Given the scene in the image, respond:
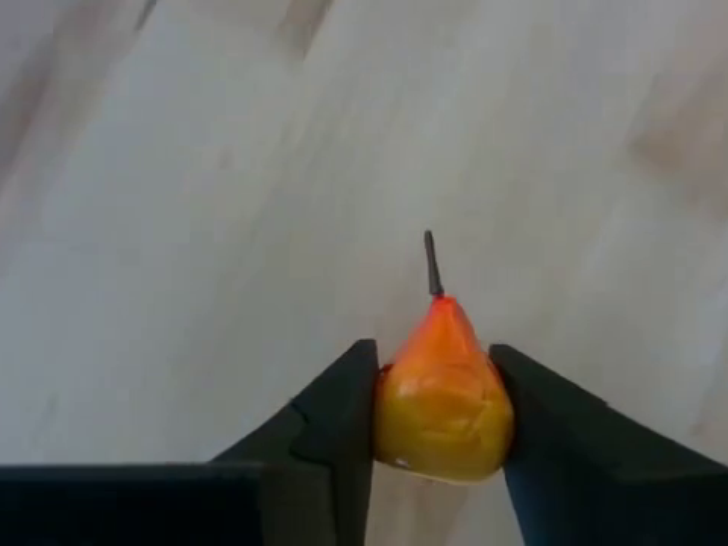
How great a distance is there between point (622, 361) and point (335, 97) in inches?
3.98

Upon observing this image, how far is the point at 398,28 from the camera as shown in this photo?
13.3cm

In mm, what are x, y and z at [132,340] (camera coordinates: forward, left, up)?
(125, 58, -17)

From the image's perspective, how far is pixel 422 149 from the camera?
0.129m

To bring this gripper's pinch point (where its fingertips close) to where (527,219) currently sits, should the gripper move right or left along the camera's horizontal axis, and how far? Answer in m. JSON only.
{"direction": "right", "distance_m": 0.027}

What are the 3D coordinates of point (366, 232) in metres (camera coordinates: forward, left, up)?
(0.127, -0.001, 0.010)

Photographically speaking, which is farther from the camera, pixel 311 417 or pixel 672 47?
pixel 672 47

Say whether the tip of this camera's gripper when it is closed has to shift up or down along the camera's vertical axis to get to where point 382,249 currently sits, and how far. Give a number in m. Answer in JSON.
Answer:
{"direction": "up", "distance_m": 0.026}

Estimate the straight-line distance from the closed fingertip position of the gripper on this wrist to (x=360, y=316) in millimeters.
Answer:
25

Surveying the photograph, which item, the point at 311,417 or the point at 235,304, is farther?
the point at 235,304

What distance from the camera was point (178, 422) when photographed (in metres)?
0.123

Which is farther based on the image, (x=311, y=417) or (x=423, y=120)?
(x=423, y=120)

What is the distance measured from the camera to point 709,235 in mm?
124

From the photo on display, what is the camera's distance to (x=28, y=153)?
13.1 cm

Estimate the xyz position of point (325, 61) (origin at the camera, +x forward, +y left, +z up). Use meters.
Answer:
(0.132, 0.010, 0.057)

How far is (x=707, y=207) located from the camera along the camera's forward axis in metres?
0.125

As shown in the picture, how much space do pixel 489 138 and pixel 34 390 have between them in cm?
13.2

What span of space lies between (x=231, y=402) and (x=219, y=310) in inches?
0.91

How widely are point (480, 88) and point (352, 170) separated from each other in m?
0.041

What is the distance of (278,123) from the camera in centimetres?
13.1

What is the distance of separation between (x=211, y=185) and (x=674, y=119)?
0.124 m

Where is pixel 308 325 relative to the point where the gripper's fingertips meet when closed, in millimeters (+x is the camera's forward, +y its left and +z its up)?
(16, 29, 7)

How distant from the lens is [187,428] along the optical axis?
12.3 centimetres

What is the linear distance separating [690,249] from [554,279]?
3.8 centimetres

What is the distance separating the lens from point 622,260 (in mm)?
124
